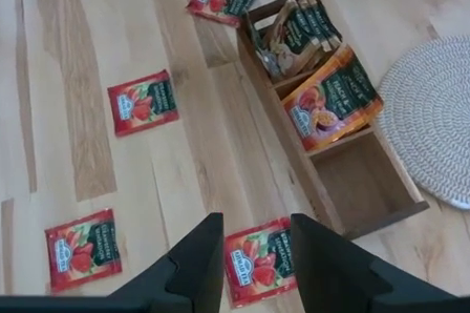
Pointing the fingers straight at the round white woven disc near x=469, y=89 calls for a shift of 24 centimeters to the right and 1 centimeter up.
